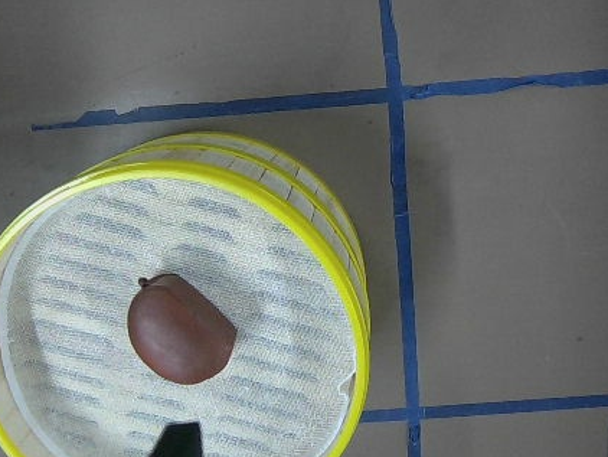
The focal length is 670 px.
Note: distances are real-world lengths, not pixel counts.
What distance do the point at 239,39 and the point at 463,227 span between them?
0.653ft

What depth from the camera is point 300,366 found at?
0.40 meters

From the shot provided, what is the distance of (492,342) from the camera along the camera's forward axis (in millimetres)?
486

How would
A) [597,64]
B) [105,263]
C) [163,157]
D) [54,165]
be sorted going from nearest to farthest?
[163,157], [105,263], [597,64], [54,165]

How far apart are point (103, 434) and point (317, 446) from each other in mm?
134

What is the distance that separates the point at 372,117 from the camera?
449mm

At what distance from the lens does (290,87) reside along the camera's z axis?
448 mm

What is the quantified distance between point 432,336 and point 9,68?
34.8 cm

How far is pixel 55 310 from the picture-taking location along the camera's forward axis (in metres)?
0.41

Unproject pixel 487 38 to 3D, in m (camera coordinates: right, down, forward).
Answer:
(0.121, -0.125, 0.428)

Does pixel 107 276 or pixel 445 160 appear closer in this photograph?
pixel 107 276

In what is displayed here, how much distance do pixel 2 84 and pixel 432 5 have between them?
29.4 centimetres

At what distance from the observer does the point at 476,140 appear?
0.45m

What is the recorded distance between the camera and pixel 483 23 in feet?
1.40

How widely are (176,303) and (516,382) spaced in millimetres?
264

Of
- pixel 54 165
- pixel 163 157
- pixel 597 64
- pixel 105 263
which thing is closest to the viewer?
pixel 163 157

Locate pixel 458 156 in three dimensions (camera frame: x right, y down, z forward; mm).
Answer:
(106, -49, 451)

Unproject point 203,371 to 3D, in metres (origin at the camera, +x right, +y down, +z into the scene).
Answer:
(-0.055, 0.079, 0.383)

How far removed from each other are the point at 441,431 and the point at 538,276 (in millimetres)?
140

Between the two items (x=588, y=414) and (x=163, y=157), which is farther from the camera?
(x=588, y=414)

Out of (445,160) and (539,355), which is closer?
(445,160)

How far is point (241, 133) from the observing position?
45.9 cm

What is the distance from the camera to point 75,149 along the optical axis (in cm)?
47.2
